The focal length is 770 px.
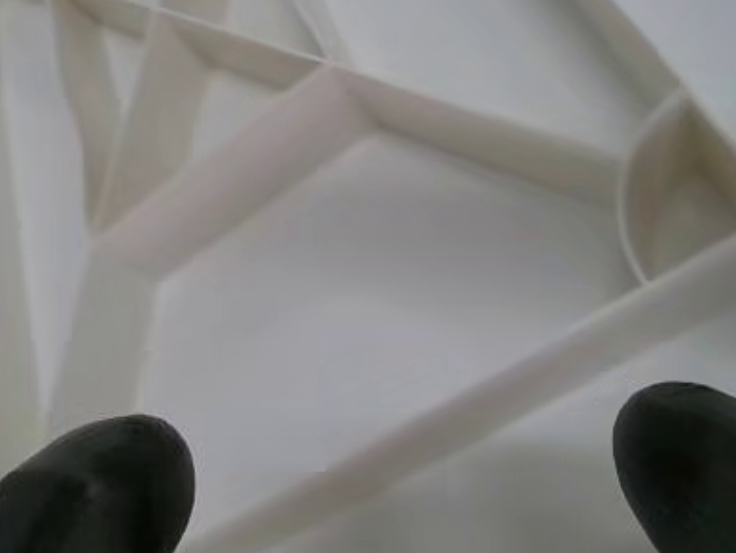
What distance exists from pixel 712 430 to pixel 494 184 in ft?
0.319

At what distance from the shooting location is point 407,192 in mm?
183

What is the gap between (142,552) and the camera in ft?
0.276

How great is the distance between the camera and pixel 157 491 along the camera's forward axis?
89 millimetres

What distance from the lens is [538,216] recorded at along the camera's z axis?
0.161 meters

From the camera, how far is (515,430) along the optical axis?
0.135 m

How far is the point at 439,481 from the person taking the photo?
138 millimetres

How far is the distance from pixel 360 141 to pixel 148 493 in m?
0.126

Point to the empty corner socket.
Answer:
(695, 197)

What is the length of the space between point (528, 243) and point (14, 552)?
0.390ft

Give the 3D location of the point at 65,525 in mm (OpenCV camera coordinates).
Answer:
(-28, 23, 68)

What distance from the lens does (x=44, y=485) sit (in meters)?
0.072

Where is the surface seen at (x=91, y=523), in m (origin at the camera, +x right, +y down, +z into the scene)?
(-0.027, 0.024, 0.072)

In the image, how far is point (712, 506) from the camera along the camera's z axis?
8.0 centimetres
